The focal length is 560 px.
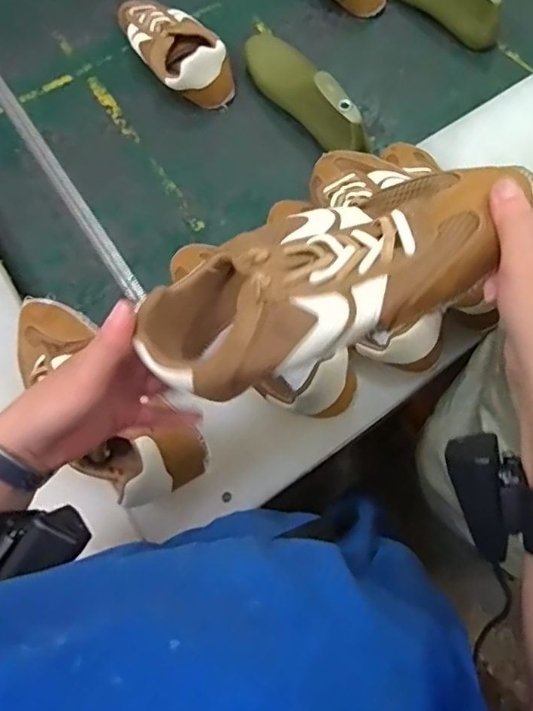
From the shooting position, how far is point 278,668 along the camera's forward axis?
8.97 inches

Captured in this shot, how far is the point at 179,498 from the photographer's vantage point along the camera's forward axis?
22.24 inches

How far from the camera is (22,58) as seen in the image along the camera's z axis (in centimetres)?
85.2

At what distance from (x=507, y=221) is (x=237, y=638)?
227mm

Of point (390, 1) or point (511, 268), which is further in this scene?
point (390, 1)

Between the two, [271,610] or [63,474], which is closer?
[271,610]

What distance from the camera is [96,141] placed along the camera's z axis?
0.783 metres

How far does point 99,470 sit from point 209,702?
37.9 centimetres

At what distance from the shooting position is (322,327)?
29.4 cm

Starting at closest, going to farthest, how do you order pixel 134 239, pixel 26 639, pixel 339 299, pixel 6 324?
pixel 26 639, pixel 339 299, pixel 6 324, pixel 134 239

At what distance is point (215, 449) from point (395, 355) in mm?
197

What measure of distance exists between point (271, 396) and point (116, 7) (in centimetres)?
69.1

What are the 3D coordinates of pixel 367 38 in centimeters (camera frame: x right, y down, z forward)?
(15.6, -49.0, 79.1)

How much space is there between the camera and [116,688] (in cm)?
21.8

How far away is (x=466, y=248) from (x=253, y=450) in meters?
0.349

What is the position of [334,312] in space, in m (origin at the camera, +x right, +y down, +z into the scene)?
(0.038, -0.024, 0.293)

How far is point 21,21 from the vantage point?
2.868ft

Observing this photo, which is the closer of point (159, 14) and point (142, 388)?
point (142, 388)

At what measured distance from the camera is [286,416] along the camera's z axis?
0.572m

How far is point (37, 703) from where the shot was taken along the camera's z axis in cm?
21.1

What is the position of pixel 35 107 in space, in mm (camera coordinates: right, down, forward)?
(-328, -362, 816)

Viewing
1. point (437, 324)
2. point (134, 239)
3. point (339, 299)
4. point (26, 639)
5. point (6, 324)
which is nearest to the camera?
point (26, 639)

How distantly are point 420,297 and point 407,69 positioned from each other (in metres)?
0.630
